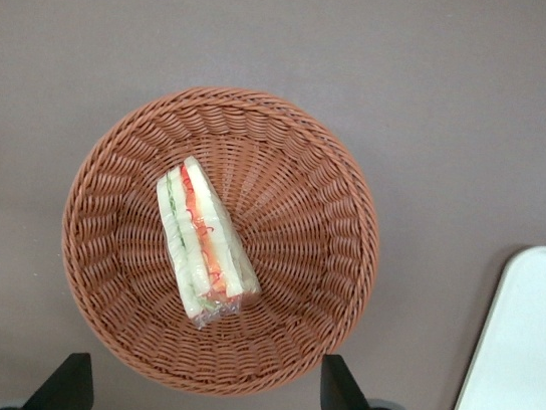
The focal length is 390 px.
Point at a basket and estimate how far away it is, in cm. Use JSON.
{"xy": [336, 289], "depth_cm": 38.2}
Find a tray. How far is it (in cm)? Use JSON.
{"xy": [516, 371], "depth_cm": 42.9}
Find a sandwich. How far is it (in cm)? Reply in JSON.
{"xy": [205, 246], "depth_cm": 30.9}
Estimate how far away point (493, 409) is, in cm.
43.9
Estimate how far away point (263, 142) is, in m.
0.381
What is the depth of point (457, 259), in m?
0.408
